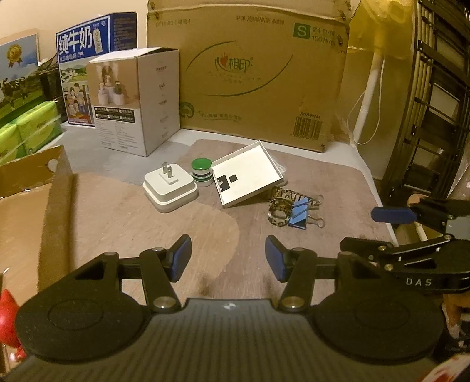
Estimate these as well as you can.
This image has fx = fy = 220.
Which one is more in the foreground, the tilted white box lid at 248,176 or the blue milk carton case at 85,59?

The tilted white box lid

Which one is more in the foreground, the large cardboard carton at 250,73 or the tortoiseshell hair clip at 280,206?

The tortoiseshell hair clip

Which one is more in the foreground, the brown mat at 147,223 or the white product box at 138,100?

The brown mat

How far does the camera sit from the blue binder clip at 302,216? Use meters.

About 0.267 m

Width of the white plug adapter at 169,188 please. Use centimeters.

About 6.4 cm

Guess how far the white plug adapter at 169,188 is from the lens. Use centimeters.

About 27.1 cm

